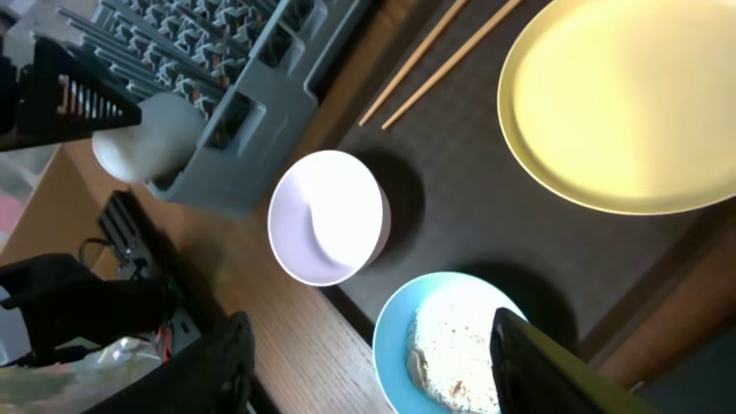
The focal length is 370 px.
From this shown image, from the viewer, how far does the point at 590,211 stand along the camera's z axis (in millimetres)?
275

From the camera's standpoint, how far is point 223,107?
33.5cm

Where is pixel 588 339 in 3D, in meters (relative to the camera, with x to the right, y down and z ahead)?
(0.160, 0.096, 0.264)

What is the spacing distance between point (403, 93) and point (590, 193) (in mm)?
186

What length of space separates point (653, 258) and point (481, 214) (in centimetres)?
12.0

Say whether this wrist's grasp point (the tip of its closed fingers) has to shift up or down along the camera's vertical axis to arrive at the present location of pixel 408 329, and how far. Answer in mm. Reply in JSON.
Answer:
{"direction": "down", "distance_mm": 70}

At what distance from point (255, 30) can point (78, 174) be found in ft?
1.445

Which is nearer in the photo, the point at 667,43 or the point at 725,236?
the point at 725,236

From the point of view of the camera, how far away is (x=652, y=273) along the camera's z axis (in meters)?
0.253

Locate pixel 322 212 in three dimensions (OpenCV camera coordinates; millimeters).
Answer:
(-42, 7, 375)

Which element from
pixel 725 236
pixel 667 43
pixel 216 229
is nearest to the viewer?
pixel 725 236

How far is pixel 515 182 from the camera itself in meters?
0.303

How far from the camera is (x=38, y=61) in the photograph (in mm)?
244

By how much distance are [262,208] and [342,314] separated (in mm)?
155

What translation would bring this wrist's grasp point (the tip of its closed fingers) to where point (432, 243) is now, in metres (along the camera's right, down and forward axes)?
(0.060, -0.002, 0.232)

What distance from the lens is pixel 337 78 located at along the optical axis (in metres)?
0.403

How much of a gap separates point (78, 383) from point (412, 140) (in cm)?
39.0

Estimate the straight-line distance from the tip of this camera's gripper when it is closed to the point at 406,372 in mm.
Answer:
237

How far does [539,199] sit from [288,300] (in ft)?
0.853

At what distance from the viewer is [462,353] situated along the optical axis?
292mm

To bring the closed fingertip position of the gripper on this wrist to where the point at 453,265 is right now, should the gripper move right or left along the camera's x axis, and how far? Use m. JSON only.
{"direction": "right", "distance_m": 0.075}

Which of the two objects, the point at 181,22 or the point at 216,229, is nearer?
the point at 216,229

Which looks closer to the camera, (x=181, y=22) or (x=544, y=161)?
(x=544, y=161)

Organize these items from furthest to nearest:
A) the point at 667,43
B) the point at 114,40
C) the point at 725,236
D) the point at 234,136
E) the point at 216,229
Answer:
1. the point at 114,40
2. the point at 216,229
3. the point at 234,136
4. the point at 667,43
5. the point at 725,236

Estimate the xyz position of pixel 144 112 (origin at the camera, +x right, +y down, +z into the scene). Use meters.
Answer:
(-0.206, -0.087, 0.347)

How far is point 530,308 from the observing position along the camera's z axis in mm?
284

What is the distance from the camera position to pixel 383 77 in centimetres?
37.5
